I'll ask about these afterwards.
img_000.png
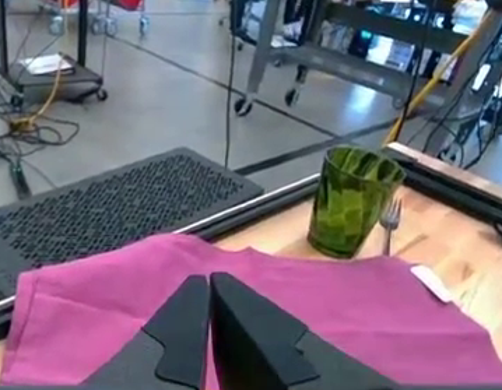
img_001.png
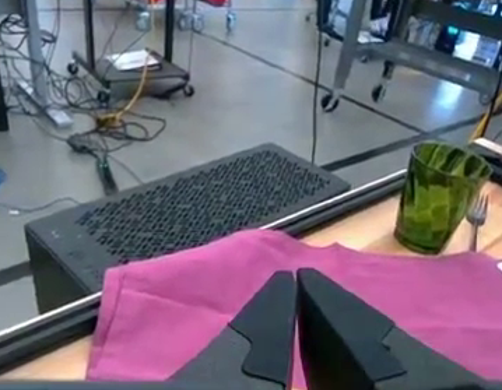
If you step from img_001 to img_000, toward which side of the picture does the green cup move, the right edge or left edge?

Left edge.

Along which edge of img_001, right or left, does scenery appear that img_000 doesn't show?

Left.

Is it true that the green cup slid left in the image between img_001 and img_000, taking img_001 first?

Yes.

